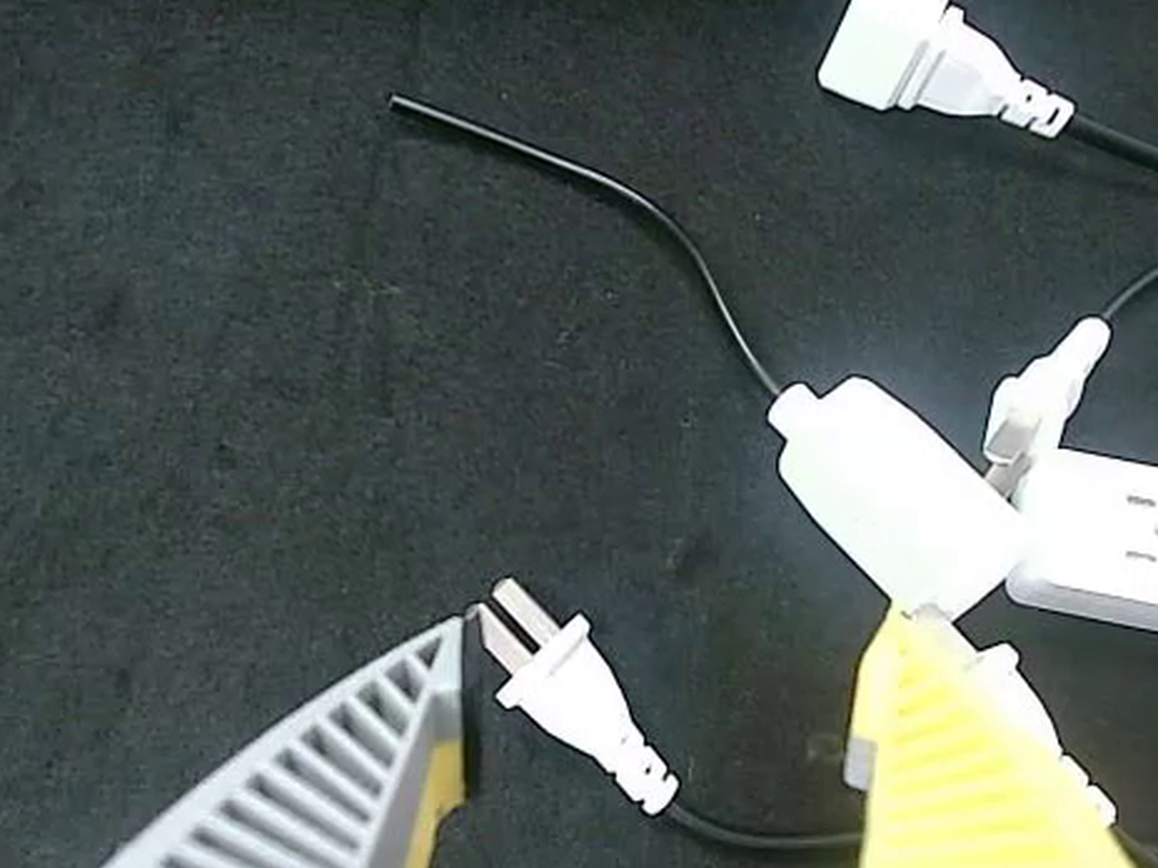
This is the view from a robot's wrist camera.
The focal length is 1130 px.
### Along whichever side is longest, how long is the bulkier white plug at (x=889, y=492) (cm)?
5.7 centimetres

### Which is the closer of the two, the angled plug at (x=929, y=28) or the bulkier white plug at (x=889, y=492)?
the bulkier white plug

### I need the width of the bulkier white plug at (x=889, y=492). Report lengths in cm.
3.1 centimetres

